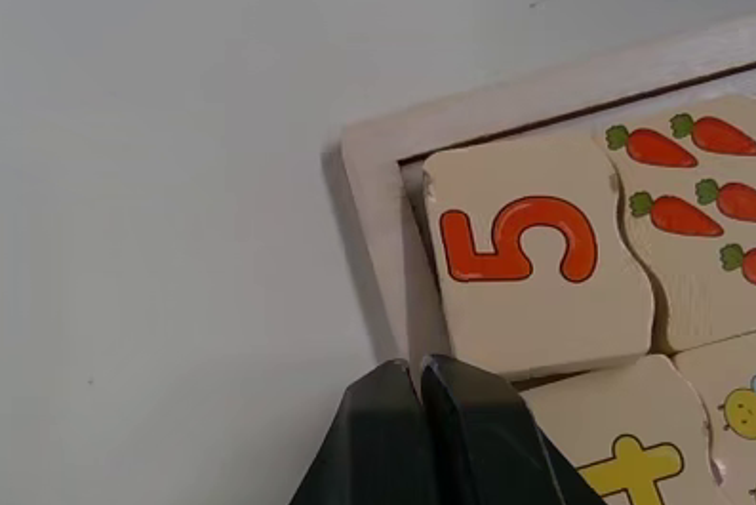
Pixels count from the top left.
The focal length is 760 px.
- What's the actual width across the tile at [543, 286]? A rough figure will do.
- 1 in
